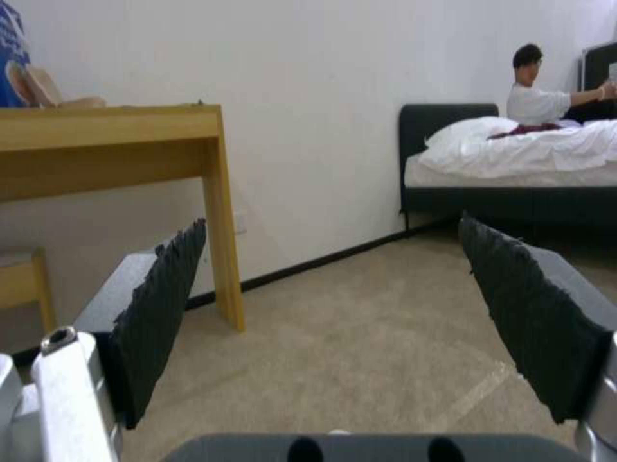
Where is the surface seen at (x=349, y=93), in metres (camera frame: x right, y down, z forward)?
(0.288, -0.757, 2.266)

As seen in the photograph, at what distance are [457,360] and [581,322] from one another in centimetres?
114.1

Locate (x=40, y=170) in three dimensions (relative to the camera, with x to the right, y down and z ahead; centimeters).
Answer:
(-117.8, -20.1, 134.3)

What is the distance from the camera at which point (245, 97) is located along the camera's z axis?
73.70 inches

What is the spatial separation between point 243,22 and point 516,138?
1.755m

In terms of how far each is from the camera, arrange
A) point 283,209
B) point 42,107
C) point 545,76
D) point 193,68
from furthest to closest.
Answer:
1. point 545,76
2. point 283,209
3. point 193,68
4. point 42,107

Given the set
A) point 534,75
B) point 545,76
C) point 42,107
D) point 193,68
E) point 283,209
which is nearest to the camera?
point 42,107

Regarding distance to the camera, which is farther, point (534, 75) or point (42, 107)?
point (534, 75)

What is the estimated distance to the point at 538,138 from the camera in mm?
1816

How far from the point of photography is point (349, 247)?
7.686 feet

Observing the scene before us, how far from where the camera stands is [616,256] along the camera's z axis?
1671mm

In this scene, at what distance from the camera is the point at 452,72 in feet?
9.299

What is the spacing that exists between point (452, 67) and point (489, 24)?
0.706 metres

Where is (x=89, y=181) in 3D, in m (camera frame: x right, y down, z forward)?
(-1.031, -0.174, 1.439)

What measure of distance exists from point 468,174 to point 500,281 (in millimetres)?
2270

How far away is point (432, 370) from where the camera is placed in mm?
1042

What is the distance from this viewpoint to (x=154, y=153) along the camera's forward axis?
5.148 feet

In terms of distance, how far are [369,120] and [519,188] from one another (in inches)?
41.36

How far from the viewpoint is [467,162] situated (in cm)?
212.0

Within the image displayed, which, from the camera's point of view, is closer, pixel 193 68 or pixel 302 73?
pixel 193 68

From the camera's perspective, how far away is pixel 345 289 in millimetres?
1787

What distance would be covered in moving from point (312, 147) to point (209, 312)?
1.046 meters

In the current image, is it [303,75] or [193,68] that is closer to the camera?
[193,68]
